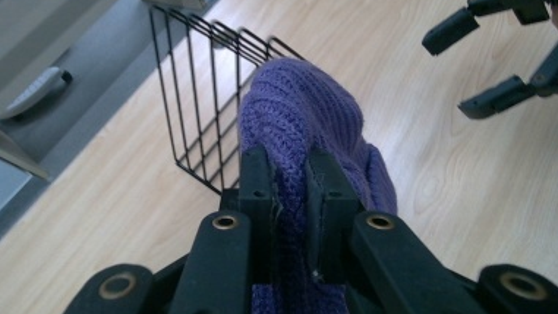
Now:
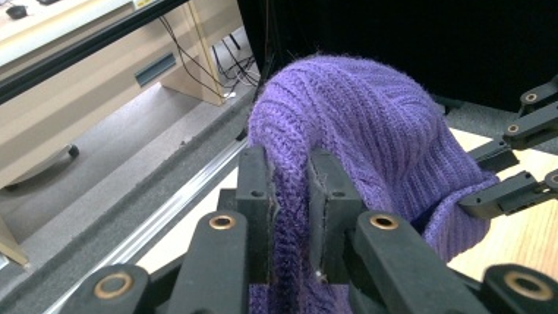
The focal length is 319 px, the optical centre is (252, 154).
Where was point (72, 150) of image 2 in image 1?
[65, 75]
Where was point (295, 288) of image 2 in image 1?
moved
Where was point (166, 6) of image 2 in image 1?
out of view
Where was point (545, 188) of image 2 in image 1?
moved
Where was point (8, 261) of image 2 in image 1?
[31, 175]
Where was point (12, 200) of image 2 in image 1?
[22, 128]
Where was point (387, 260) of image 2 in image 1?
on the gripper
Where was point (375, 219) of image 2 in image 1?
on the gripper
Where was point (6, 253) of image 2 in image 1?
[28, 168]
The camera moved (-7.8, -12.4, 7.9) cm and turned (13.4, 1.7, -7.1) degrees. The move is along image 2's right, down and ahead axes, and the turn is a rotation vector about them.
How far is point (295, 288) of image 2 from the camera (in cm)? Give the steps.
In image 1: it moved, so can't triangulate
Estimated depth ≈ 9.3 cm
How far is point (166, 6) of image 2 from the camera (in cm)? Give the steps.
In image 1: out of view, so can't triangulate
Estimated depth ≈ 98.7 cm
